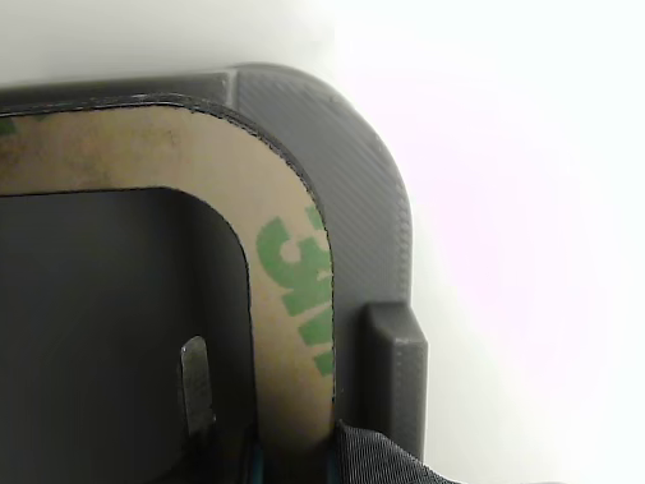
How long would a straight line from the surface at 604,271 to the surface at 503,388 be (centimeters)? Roughly is fine. -> Around 4 cm, point to point.
Q: distance between the surface at 525,160 and the surface at 284,36 (centimeters)? Roughly is fine. -> It comes to 7 cm.
Tell me the distance from the viewpoint to the surface at 372,109. Report lengths in centimeters. Roughly is fine. -> Maybe 21 cm.
